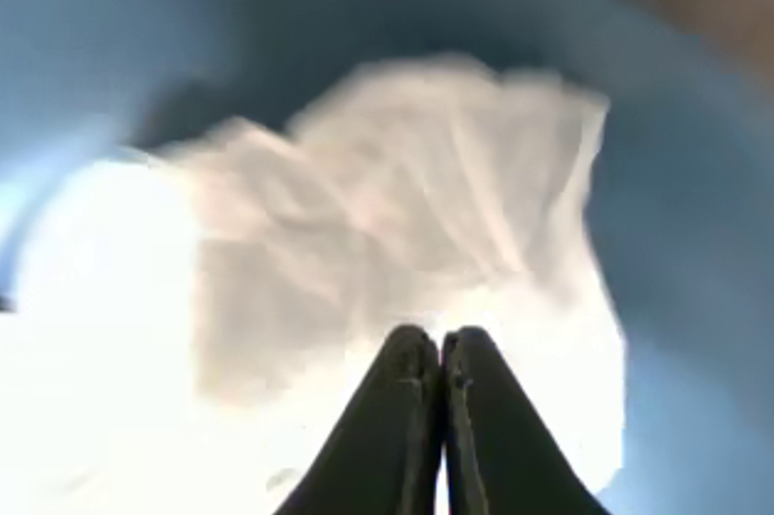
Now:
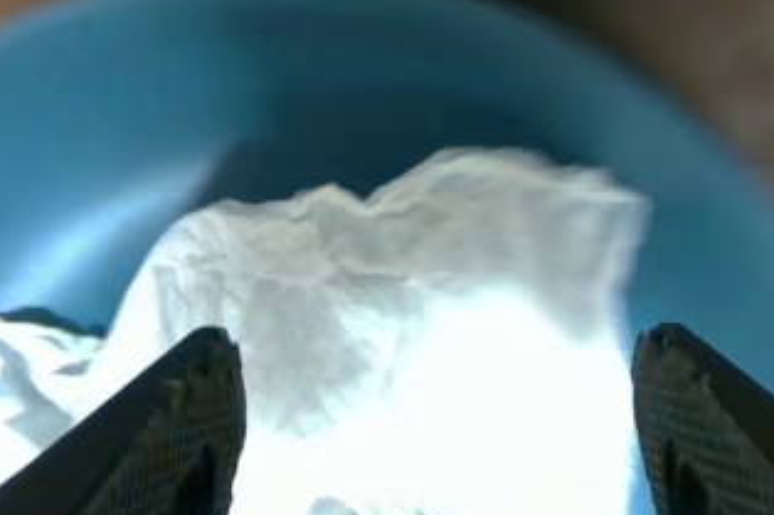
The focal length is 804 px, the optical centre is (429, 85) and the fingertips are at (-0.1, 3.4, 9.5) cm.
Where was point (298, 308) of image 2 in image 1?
[232, 265]
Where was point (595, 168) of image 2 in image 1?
[550, 73]
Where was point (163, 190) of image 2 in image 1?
[86, 140]
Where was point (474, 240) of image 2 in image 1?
[419, 169]
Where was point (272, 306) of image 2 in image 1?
[203, 266]
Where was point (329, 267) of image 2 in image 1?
[261, 216]
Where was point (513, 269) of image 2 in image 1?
[466, 198]
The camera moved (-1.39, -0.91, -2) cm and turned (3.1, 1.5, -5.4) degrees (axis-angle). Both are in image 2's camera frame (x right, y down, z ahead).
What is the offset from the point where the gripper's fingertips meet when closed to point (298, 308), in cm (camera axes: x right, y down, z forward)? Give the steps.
Match in image 1: (232, 265)
Lens distortion: small
With the camera's turn undone = (232, 265) rotated by (-3.1, -1.5, 5.4) degrees = (188, 292)
Shift in x = 188 - 298 = -110 px
Pixels from centre = 188 - 429 = -241 px
Depth = (focal length · move right - pixels from centre · move ahead) / shift = (804 · (-1.39) - (-241) · (-2)) / (-110) = (-1117.56 - 482) / (-110) = -1599.56 / (-110) = 14.5 cm
Right of the camera = (x - centre x) · depth / focal length = (298 - 429) · 14.5 / 804 = -2.4 cm
Down from the camera = (y - centre y) · depth / focal length = (308 - 85) · 14.5 / 804 = 4.0 cm
Offset = (right, down, depth) - fingertips = (-2.4, 4.0, 14.5) - (-0.1, 3.4, 9.5) = (-2.3, 0.6, 5.0) cm
Would closing now pinch that exact spot? no
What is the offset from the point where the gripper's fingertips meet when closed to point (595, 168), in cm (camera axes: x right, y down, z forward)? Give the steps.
Match in image 1: (550, 73)
Lens distortion: small
With the camera's turn undone = (550, 73) rotated by (-3.1, -1.5, 5.4) degrees = (527, 127)
Shift in x = 527 - 595 = -68 px
Pixels from centre = 527 - 429 = 98 px
Depth = (focal length · move right - pixels from centre · move ahead) / shift = (804 · (-1.39) - 98 · (-2)) / (-68) = (-1117.56 - (-196)) / (-68) = -921.56 / (-68) = 13.6 cm
Right of the camera = (x - centre x) · depth / focal length = (595 - 429) · 13.6 / 804 = 2.8 cm
Down from the camera = (y - centre y) · depth / focal length = (168 - 85) · 13.6 / 804 = 1.4 cm
Offset = (right, down, depth) - fingertips = (2.8, 1.4, 13.6) - (-0.1, 3.4, 9.5) = (2.9, -2.0, 4.1) cm
Would closing now pinch that exact spot? no
